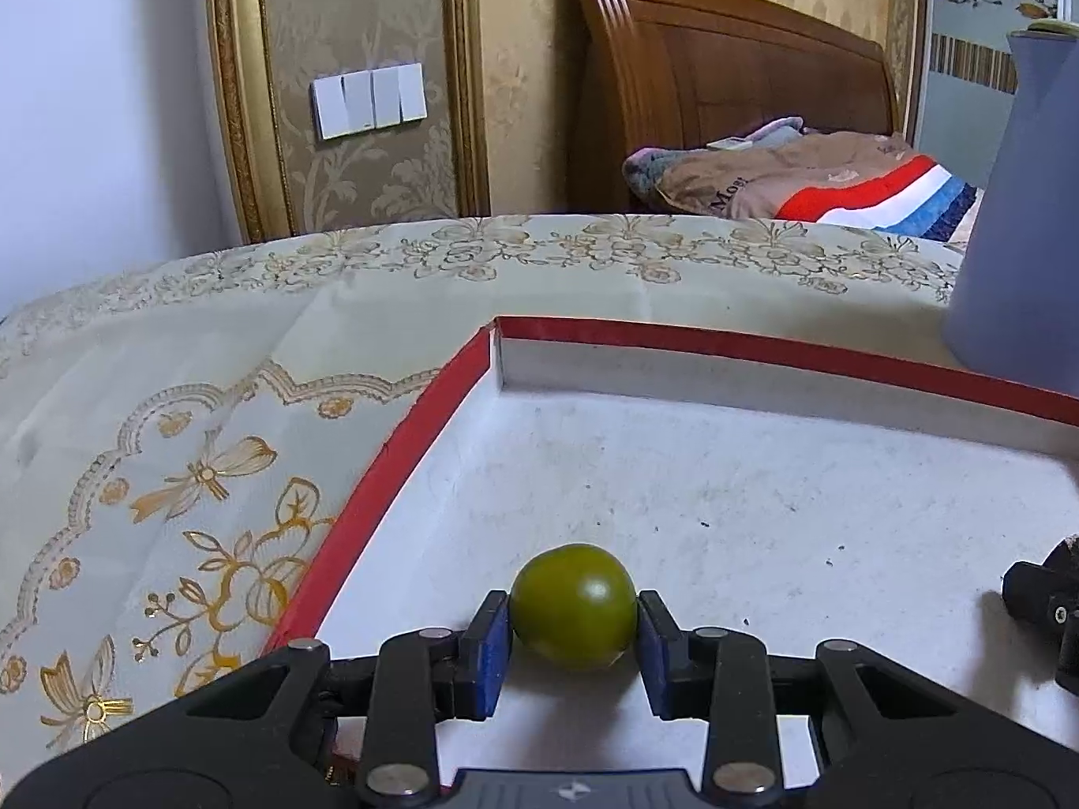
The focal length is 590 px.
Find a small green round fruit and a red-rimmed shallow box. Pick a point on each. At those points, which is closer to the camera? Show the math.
Small green round fruit: at (571, 609), depth ≈ 13.6 cm
Red-rimmed shallow box: at (799, 496), depth ≈ 21.5 cm
Comparison: 13.6 < 21.5
Closer: small green round fruit
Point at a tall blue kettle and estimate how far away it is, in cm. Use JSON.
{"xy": [1049, 321], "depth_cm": 24.5}
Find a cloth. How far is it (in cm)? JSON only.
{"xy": [159, 442], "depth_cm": 24.7}
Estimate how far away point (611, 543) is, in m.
0.199
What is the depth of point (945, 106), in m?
2.343
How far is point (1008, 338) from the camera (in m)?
0.271
